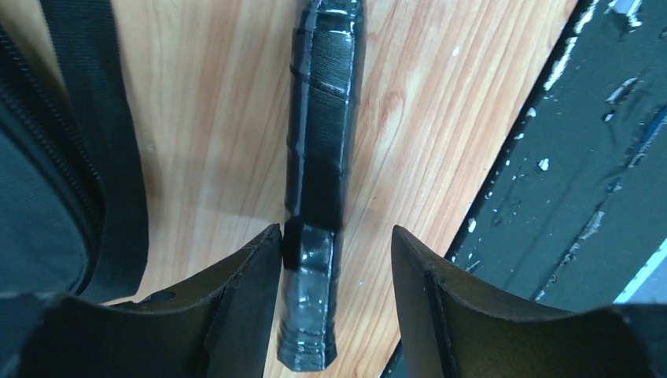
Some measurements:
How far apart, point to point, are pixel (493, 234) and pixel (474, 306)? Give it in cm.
About 12.0 centimeters

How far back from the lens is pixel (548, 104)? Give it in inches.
About 5.8 inches

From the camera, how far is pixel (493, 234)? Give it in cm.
About 17.5 centimeters

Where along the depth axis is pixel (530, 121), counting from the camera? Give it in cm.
About 14.9 centimeters

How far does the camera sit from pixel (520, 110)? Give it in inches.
About 5.8 inches

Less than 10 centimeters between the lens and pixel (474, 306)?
Yes

